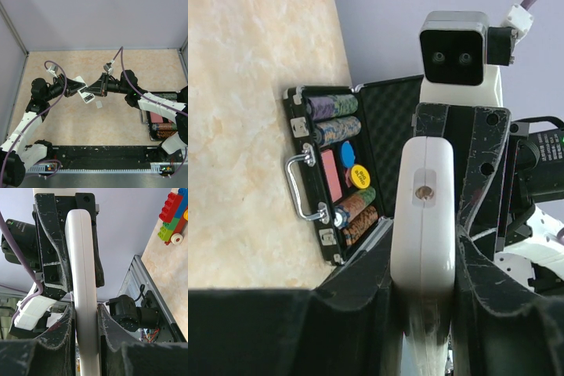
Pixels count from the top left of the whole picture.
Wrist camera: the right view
1. Please report the distance between the lens and the white bar at (425, 196).
[A] 0.10 metres [B] 0.15 metres
A
2. Distance of the pink pack at (332, 176) from the lens?
[A] 0.61 metres [B] 0.35 metres
A
3. Depth estimate for the spot at (341, 59), please.
[A] 1.40 metres [B] 0.76 metres
B
4. How far is the spot at (205, 277) from me, looking through this camera?
[A] 0.22 metres [B] 0.13 metres [C] 0.39 metres [D] 0.07 metres
C
